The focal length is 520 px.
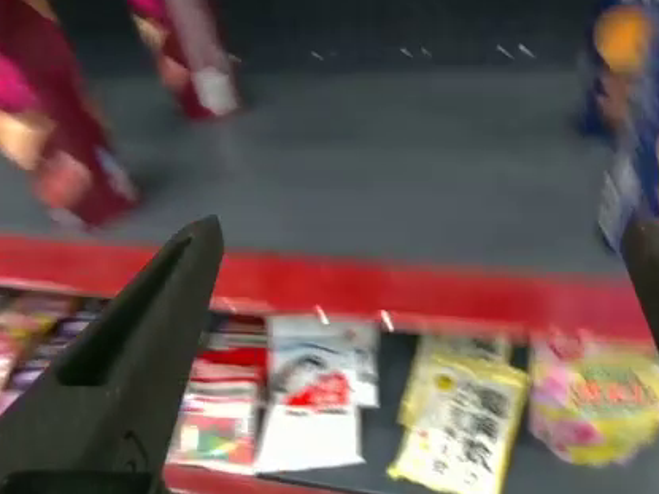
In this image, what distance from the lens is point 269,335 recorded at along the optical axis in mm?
825

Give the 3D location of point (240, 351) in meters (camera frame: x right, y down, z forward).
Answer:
(-0.127, 0.157, 0.791)

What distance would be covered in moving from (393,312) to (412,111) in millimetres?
226

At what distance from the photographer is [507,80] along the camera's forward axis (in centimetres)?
49.7

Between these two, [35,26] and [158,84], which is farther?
[158,84]

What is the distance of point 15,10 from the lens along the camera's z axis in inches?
12.86

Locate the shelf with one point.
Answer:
[397, 156]

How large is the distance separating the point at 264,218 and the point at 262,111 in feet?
0.597

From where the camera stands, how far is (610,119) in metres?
0.374

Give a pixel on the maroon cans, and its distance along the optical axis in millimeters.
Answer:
(40, 110), 348 millimeters

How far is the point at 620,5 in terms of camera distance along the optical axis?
0.330 meters

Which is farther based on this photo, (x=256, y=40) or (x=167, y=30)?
(x=256, y=40)

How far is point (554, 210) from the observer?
0.344 metres

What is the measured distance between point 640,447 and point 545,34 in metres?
0.505

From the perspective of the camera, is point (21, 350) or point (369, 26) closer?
point (369, 26)

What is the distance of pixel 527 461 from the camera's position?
636 millimetres

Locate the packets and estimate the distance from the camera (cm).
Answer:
[461, 412], 67.0 cm

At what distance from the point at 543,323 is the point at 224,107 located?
1.231ft

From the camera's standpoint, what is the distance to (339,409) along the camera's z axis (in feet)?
2.298

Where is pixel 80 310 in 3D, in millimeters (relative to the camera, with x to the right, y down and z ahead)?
(-434, 114, 975)
